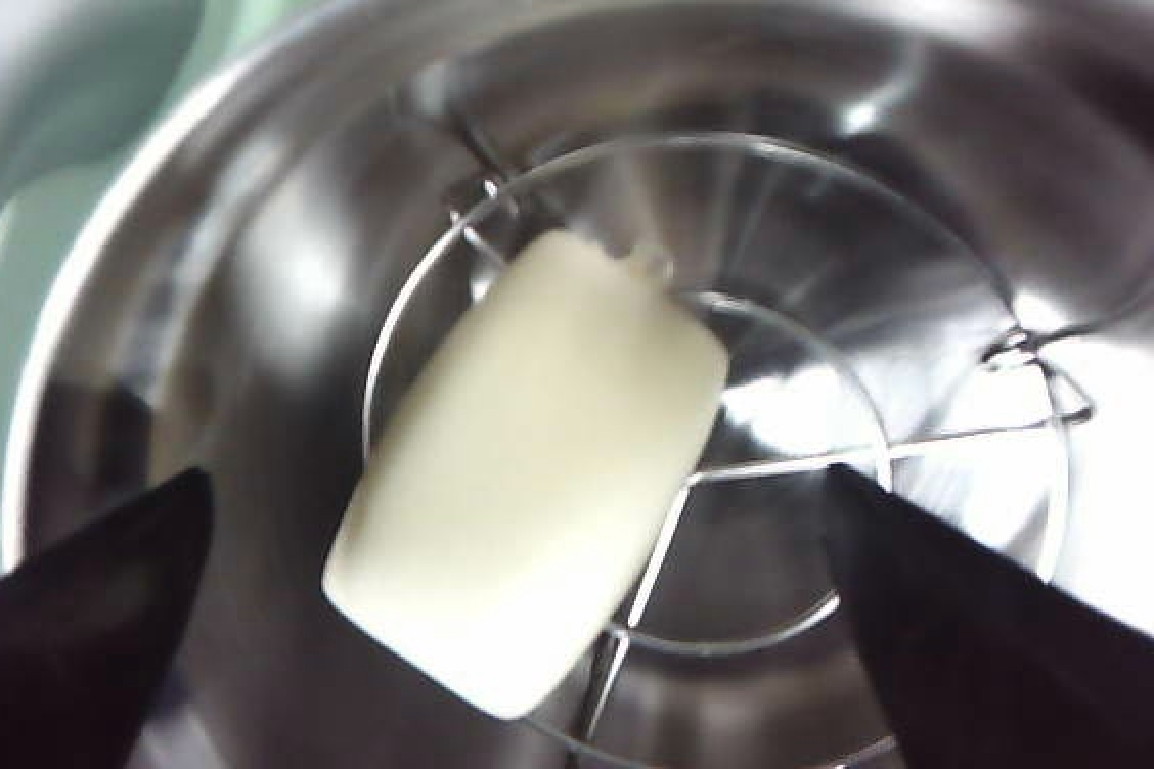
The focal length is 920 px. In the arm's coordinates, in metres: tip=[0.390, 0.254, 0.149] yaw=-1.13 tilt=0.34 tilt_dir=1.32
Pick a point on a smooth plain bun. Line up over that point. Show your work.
Smooth plain bun: pixel (528, 463)
Spot straight below the gripper: (523, 496)
Offset right in the picture: about 0.003 m
Offset up in the picture: about 0.009 m
Picture right, in the arm's axes = (cos(yaw), sin(yaw)) = (cos(-1.13), sin(-1.13)) = (0.427, -0.904)
Picture up, in the arm's axes = (-sin(yaw), cos(yaw)) = (0.904, 0.427)
Move = offset right * picture right + offset up * picture up = 0.003 * (0.427, -0.904) + 0.009 * (0.904, 0.427) = (0.009, 0.001) m
New position = tip + move = (0.390, 0.254) + (0.009, 0.001) = (0.399, 0.255) m
Length of the move = sqrt(0.009^2 + 0.001^2) = 0.009 m
Lined up to begin with (within 0.02 m)? 0.009 < 0.02, so yes
